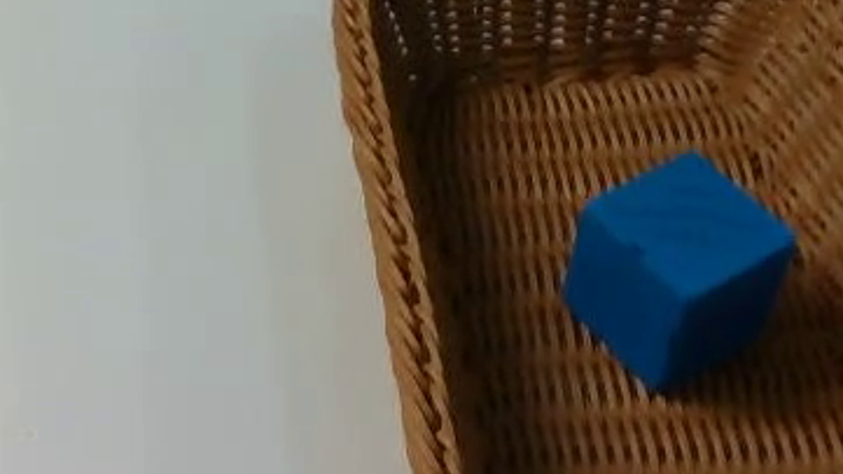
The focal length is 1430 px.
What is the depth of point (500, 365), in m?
0.508
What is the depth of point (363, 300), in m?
0.541
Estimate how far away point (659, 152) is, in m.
0.577
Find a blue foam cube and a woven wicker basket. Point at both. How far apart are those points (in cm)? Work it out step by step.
Blue foam cube: pixel (680, 258), depth ≈ 46.9 cm
Woven wicker basket: pixel (524, 68), depth ≈ 60.8 cm
Difference across the image ≈ 7.6 cm
Depth difference = 60.8 - 46.9 = 13.9 cm
Straight-line distance = √(difference across the image² + depth difference²) = √(7.6² + 13.9²) = 15.8 cm
